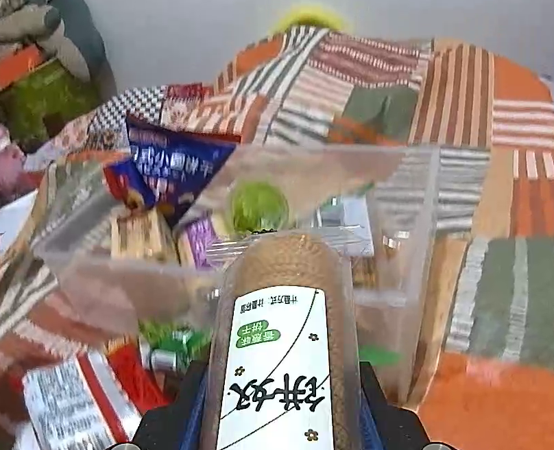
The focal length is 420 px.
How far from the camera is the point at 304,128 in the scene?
23.04 inches

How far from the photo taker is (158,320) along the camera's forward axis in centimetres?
25.4

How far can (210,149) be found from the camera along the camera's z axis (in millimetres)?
331

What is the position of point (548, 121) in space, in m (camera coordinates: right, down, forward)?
(0.393, -0.163, 0.517)

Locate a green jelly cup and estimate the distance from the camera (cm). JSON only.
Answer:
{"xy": [258, 205], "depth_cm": 32.8}

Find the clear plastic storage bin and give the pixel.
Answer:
(399, 256)

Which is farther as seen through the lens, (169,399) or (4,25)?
(4,25)

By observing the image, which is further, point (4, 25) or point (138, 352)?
point (4, 25)

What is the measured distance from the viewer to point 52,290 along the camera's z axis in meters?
0.349

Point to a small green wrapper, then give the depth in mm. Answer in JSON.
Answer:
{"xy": [171, 344], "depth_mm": 208}

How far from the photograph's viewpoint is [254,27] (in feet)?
4.999

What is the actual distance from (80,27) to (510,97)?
1.637 m

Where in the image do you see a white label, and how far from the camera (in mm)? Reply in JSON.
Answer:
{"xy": [279, 400], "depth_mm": 86}

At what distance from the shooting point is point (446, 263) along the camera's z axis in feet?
0.925

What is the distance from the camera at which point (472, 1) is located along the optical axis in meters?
1.268

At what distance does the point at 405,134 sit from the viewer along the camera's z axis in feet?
1.990

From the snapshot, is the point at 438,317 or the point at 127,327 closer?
the point at 438,317

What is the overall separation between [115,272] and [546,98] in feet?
2.088

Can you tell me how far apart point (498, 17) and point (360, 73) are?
1.044m

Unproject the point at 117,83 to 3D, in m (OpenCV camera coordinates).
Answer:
(-0.725, -0.666, 1.785)

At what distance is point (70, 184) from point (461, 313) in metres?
0.418
